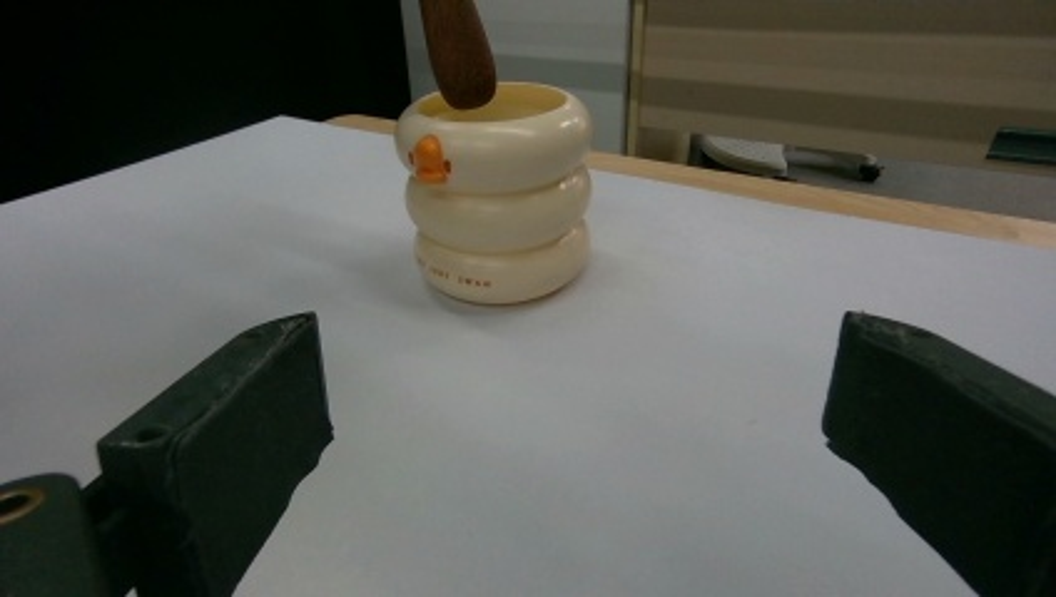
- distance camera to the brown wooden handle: 25.0 centimetres.
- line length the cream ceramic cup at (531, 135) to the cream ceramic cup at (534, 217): 4.0 centimetres.
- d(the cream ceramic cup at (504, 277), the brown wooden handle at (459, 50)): 11.1 centimetres.
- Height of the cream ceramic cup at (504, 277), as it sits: 3.0 centimetres.
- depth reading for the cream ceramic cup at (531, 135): 25.0 centimetres.
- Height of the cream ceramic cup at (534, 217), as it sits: 6.3 centimetres.
